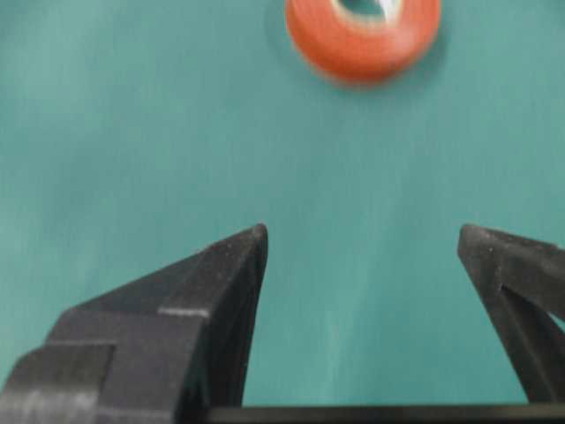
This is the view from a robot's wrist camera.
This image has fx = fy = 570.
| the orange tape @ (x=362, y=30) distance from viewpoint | 27 centimetres. |
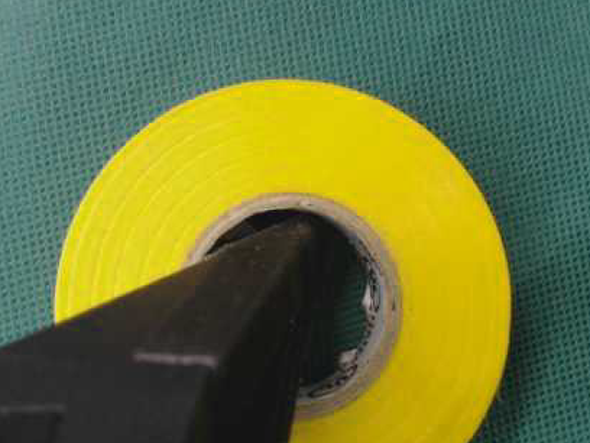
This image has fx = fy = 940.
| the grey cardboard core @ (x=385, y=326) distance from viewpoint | 16 centimetres. |
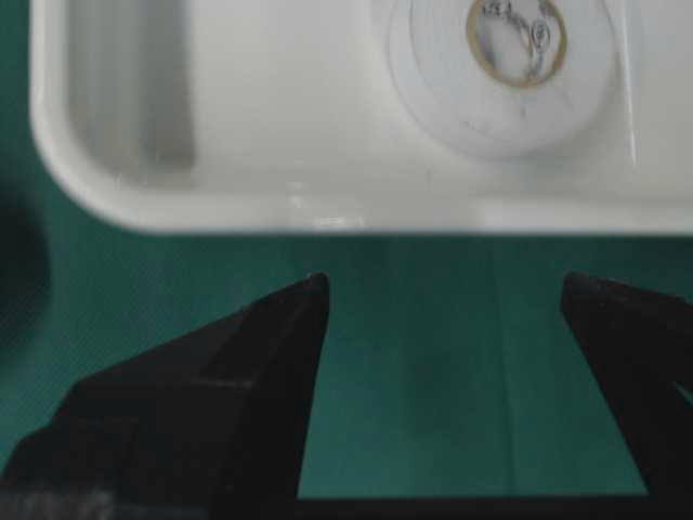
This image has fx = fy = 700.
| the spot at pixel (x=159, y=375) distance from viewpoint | 9 centimetres. |
